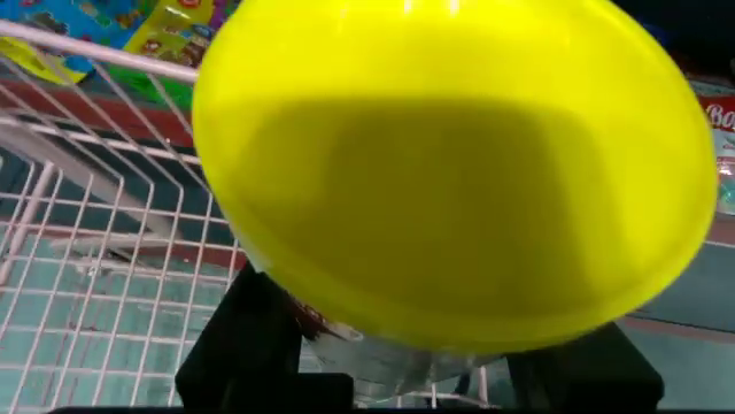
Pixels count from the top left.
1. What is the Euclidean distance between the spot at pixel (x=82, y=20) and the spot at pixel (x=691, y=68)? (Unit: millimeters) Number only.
813
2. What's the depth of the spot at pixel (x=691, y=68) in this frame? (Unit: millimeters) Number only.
568
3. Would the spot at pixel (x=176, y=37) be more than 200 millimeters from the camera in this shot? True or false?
True.
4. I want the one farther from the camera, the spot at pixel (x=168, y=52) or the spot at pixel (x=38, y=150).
spot at pixel (x=168, y=52)
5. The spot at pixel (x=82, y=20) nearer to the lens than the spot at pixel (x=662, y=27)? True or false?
True.
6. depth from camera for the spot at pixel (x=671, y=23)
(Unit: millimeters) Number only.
560
